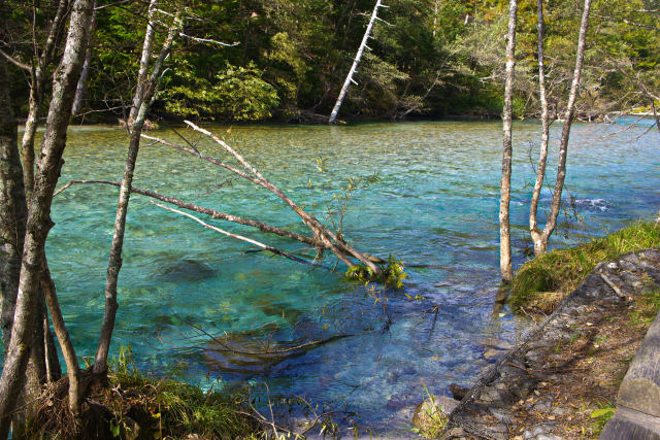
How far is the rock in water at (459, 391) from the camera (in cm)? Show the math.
Endpoints: (449, 385), (468, 391)
Real size ≈ 16.3 cm
Size in pixels = √((468 - 449)² + (391 - 385)²) = 20 px
Focal length ≈ 500 px
Distance from the camera = focal length · real size / size in pixels = 500 · 16.3 / 20 = 407.5 cm
